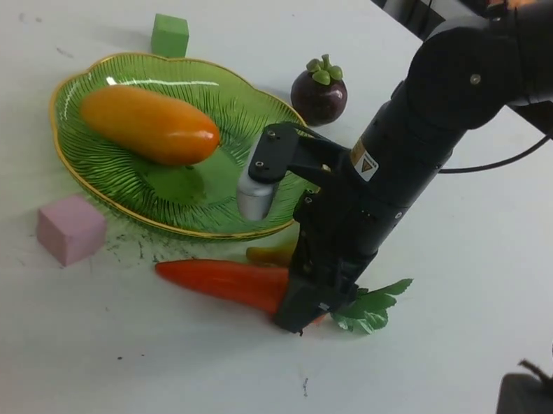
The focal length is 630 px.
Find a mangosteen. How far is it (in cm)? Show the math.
Location: (319, 93)
Endpoints: (302, 73), (341, 114)
Size in the image = √((341 − 302)² + (114 − 73)²) = 57 px
Real size ≈ 6.2 cm
Distance from the camera = focal length × real size / size in the image = 630 × 6.2 / 57 = 68.5 cm
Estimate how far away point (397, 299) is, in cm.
58.8
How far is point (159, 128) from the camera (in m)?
0.54
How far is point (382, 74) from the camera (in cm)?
86.1
